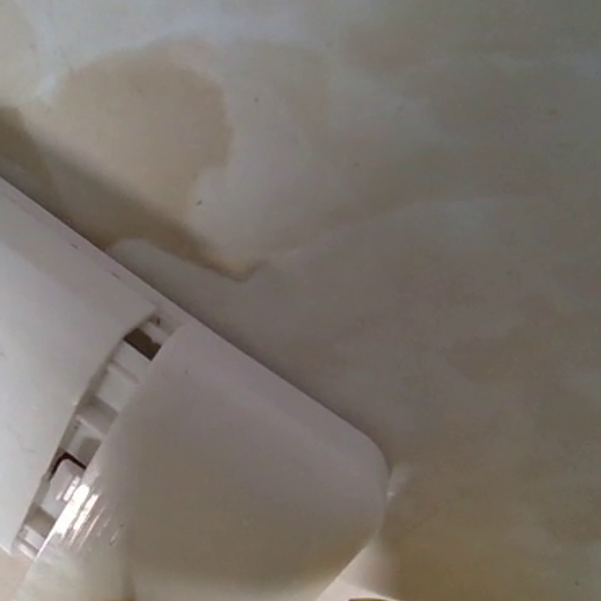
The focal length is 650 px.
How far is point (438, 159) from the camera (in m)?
0.072
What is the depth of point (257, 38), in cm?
7.4
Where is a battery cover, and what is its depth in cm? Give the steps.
Position in the image: (237, 497)
Edges: (95, 454), (314, 599)
Size in the image = sqrt((314 - 95)^2 + (599 - 454)^2) = 263 px
Real size: about 3.5 cm
Distance from the camera = focal length * real size / size in the image = 650 * 3.5 / 263 = 8.7 cm
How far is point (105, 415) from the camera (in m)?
0.086
